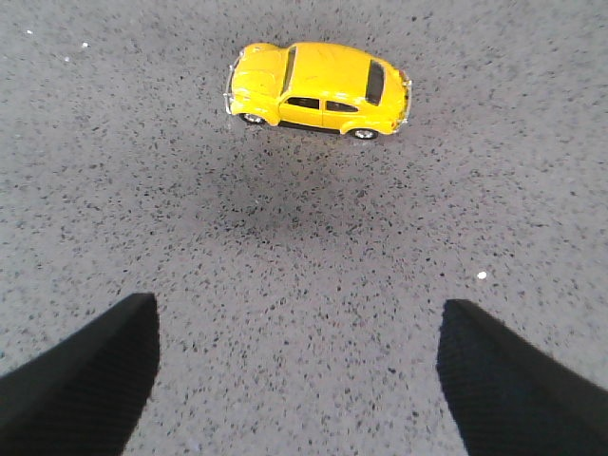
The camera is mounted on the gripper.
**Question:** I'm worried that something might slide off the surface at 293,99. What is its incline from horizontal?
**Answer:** ~74 deg

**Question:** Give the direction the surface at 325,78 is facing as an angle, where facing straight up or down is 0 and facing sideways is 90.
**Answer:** ~4 deg

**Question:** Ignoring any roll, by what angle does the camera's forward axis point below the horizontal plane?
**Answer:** ~77 deg

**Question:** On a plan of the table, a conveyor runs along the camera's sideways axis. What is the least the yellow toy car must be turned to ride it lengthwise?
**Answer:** ~12 deg

